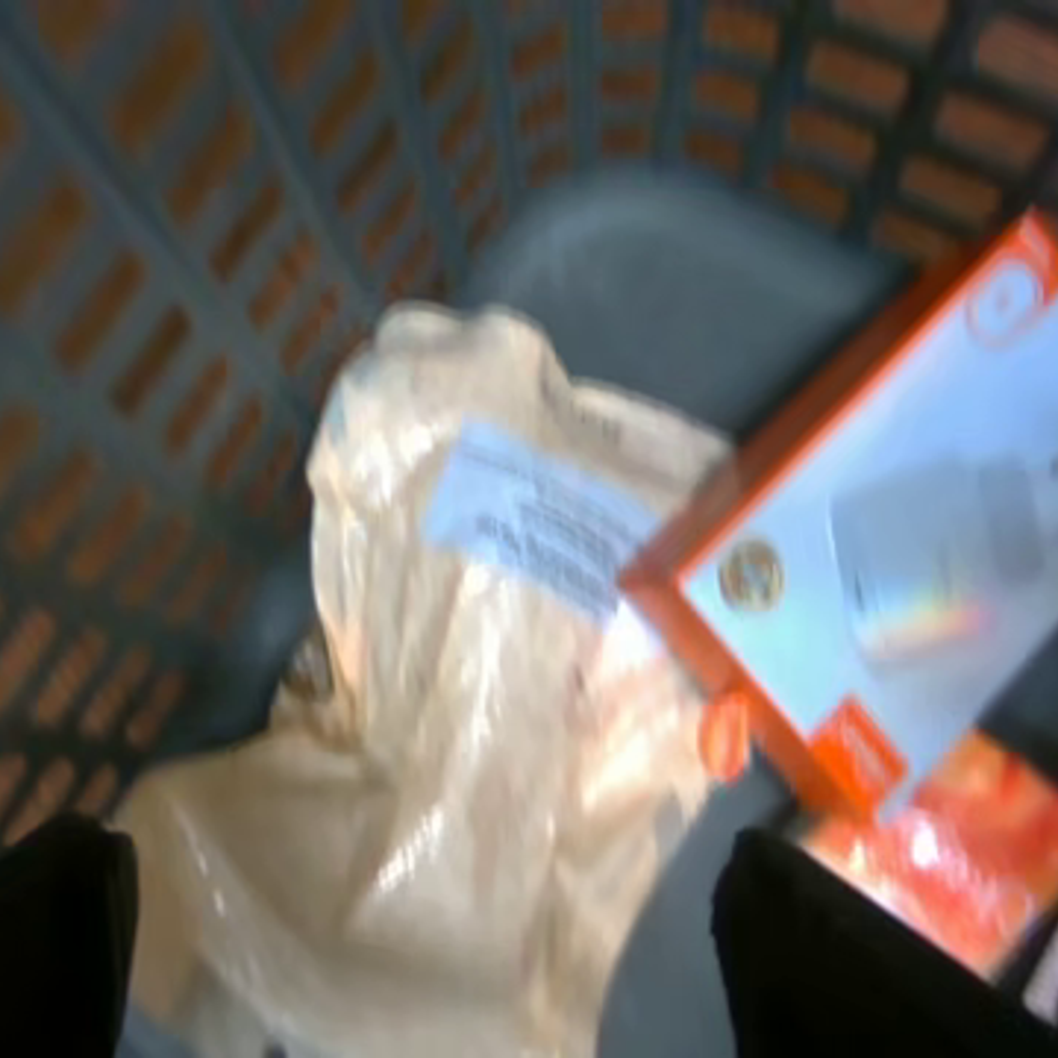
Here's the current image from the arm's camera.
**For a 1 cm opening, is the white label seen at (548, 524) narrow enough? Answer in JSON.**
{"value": false}

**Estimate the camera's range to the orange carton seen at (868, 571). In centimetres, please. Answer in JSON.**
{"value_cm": 21.8}

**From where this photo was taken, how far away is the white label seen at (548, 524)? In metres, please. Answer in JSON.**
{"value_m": 0.240}

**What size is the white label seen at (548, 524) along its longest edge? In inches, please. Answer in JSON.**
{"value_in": 2.0}

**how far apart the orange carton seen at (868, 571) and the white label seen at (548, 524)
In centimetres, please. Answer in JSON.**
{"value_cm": 7.5}

